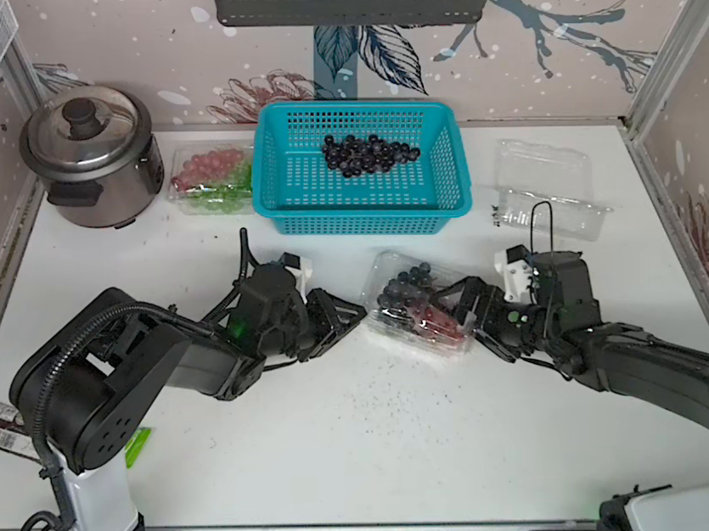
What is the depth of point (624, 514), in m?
0.66
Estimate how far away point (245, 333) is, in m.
0.76
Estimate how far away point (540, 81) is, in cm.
120.8
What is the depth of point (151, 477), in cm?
83.5
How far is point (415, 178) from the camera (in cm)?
115.1
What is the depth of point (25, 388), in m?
0.50
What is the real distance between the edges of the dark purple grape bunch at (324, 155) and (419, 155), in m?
0.18
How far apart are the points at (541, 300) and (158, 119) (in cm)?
82.9
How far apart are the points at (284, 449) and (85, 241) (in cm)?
49.7
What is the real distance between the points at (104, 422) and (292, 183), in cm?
71.1
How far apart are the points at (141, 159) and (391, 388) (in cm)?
53.0
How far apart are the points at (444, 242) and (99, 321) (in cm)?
69.3
